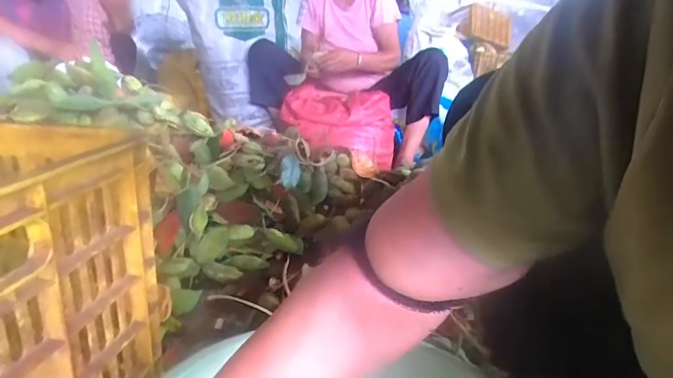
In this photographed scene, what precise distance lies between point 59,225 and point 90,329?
104mm

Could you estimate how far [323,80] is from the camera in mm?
1547

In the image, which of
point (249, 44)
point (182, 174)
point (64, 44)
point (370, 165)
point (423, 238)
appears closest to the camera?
point (423, 238)

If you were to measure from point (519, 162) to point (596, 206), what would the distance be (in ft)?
0.16

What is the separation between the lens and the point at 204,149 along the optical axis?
98.7 centimetres

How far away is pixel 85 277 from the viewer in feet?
1.25

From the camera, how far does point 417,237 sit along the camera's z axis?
0.804 feet

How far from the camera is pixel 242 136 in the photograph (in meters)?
1.06

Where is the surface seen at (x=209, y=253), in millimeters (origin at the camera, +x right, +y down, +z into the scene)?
(-245, 126, 883)

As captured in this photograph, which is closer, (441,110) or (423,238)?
(423,238)

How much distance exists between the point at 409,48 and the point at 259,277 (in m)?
1.33

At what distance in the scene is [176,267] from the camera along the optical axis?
792 millimetres

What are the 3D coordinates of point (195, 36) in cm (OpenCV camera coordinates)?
(-49.5, -53.4, 159.9)

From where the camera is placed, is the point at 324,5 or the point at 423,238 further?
the point at 324,5

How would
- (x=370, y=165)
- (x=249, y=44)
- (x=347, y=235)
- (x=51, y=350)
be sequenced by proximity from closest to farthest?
(x=51, y=350) < (x=347, y=235) < (x=370, y=165) < (x=249, y=44)

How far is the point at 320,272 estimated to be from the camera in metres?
0.28

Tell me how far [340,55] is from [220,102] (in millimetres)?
466

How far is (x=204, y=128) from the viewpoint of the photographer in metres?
1.01

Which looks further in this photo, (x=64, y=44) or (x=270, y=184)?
(x=64, y=44)

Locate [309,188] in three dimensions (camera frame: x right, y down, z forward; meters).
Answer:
(-0.060, -0.001, 1.003)

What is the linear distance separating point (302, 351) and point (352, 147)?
1.24 m

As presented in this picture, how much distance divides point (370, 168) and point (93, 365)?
794 mm

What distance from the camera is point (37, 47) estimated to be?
1277mm
